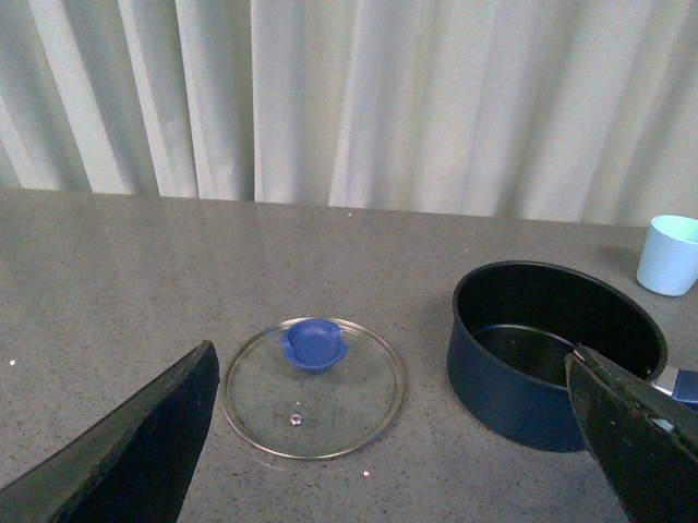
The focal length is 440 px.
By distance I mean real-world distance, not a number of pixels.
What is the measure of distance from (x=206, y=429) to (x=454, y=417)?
0.324 metres

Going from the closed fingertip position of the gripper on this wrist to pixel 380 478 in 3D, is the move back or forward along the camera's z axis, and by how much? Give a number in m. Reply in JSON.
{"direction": "forward", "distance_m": 0.227}

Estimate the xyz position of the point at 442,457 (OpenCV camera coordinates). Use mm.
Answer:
(75, 151, 345)

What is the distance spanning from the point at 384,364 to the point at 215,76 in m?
0.481

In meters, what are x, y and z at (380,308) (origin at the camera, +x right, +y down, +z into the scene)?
(0.037, 0.048, 0.507)

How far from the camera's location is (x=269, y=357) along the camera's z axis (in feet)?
1.425

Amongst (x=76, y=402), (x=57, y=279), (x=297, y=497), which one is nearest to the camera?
(x=297, y=497)

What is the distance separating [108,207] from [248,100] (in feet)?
1.002

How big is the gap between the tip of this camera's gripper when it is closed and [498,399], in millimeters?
274

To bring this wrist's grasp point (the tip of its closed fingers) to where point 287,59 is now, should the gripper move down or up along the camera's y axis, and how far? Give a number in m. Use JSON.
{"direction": "up", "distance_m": 0.315}

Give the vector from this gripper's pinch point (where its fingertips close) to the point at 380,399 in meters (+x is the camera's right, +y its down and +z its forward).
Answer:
(0.020, 0.097, 0.291)

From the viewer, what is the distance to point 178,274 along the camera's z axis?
56.5 cm

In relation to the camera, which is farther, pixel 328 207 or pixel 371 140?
pixel 328 207

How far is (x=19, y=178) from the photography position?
2.508 feet

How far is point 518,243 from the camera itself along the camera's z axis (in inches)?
25.53

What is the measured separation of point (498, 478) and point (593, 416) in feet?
0.921

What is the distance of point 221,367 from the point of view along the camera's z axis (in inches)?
16.66

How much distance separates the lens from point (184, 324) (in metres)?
0.479

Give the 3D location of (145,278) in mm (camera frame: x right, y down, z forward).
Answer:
(-259, 13, 554)

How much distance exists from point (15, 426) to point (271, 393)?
0.695 feet

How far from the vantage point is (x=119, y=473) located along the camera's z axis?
0.065m

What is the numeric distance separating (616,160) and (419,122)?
312 mm

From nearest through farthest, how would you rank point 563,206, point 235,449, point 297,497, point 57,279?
point 297,497 → point 235,449 → point 57,279 → point 563,206

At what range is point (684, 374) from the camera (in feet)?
1.086

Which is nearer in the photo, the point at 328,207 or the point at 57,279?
the point at 57,279

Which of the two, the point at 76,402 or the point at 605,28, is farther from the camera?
the point at 605,28

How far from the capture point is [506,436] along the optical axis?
0.358 m
